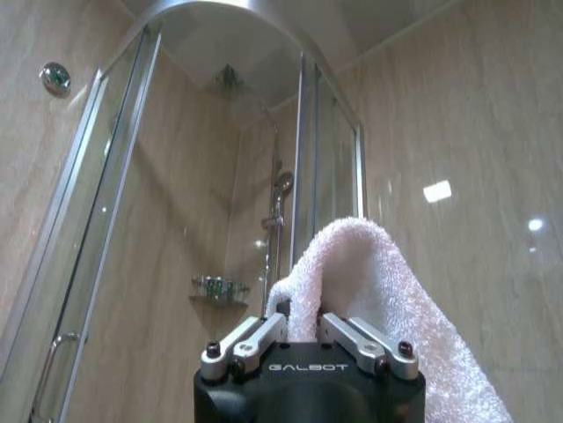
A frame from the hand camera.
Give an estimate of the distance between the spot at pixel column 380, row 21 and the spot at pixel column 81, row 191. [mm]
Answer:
Approximately 1454 millimeters
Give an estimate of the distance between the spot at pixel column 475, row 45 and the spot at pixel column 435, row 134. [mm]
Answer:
Approximately 338 millimeters
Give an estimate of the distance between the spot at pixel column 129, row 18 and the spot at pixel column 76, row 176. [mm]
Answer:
Approximately 711 millimeters
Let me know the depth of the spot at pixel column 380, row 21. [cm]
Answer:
Approximately 139.6 centimeters
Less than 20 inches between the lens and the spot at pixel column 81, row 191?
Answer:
No
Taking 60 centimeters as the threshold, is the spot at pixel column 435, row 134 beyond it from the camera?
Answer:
Yes
